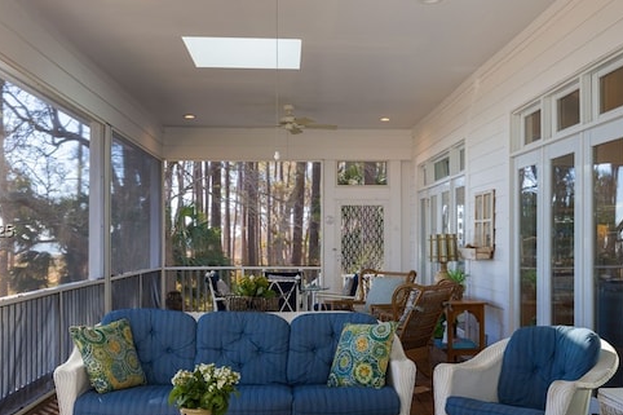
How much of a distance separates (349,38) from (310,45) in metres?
0.41

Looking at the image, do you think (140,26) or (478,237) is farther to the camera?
(478,237)

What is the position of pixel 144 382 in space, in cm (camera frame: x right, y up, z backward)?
(-101, -105, -383)

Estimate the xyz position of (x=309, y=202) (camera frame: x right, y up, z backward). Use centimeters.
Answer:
(-3, 8, -1071)

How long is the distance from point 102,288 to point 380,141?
520 centimetres

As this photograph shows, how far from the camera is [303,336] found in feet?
13.1

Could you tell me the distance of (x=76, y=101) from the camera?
6.09 meters

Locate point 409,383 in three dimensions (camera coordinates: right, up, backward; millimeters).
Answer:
(559, -1006, -3605)

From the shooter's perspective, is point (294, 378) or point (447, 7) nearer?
point (294, 378)

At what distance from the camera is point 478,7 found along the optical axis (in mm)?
4874

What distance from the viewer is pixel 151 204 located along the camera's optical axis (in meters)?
9.72

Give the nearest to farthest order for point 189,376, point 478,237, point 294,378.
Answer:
point 189,376
point 294,378
point 478,237

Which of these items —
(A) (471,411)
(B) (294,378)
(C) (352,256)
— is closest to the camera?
(A) (471,411)

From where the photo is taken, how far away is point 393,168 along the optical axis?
410 inches

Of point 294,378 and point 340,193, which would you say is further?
point 340,193

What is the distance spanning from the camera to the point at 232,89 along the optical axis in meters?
7.61

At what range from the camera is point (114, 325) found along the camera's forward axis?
12.7ft

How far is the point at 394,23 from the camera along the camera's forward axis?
5.26 m

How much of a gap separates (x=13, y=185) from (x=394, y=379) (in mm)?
3233

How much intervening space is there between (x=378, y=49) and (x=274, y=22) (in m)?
1.16

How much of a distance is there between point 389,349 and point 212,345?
1.10 metres

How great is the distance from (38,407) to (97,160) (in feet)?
9.08

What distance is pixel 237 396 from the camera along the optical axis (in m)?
3.30
